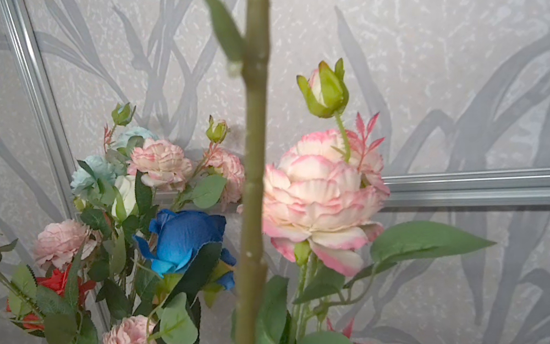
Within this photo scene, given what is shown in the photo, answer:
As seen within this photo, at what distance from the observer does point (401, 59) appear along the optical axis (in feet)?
1.479

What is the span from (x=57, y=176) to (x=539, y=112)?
0.769m

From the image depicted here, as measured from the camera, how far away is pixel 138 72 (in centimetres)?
59.7

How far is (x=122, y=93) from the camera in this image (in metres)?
0.622

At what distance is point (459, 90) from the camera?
438 mm

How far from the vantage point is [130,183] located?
0.428 meters

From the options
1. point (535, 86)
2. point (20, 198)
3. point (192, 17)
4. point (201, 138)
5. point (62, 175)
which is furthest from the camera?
point (62, 175)

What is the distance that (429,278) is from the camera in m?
0.508

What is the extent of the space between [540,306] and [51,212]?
2.600ft

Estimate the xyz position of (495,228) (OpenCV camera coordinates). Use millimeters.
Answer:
(253, 64, 462)

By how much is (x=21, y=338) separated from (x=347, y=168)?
2.373 feet

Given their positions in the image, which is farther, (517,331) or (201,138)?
(201,138)

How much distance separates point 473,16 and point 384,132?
0.460ft

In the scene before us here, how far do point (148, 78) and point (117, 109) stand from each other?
0.310ft

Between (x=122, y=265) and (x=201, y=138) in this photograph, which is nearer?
(x=122, y=265)

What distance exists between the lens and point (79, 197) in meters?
0.522

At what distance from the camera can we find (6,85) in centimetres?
63.5

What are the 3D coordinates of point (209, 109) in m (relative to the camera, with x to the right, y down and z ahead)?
(-0.104, -0.087, 0.565)

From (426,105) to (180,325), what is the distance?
0.361m

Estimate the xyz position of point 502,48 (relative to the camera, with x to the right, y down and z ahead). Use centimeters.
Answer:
(22.7, -11.6, 41.4)

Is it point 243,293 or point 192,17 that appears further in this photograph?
point 192,17

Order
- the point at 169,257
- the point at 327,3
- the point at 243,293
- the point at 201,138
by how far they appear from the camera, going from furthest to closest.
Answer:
1. the point at 201,138
2. the point at 327,3
3. the point at 169,257
4. the point at 243,293

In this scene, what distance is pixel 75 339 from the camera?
38.1cm
